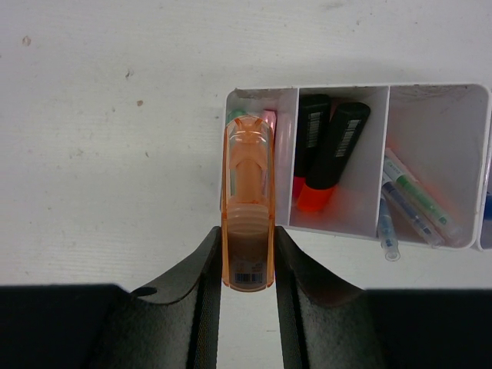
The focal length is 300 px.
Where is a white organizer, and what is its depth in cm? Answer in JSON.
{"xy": [434, 126], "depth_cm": 19.2}
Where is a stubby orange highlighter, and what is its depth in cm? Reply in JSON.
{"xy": [248, 211], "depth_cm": 12.9}
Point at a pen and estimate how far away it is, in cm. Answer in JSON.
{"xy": [417, 221], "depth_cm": 18.6}
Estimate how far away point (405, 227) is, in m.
0.189
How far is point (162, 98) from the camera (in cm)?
27.6
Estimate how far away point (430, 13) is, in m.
0.296
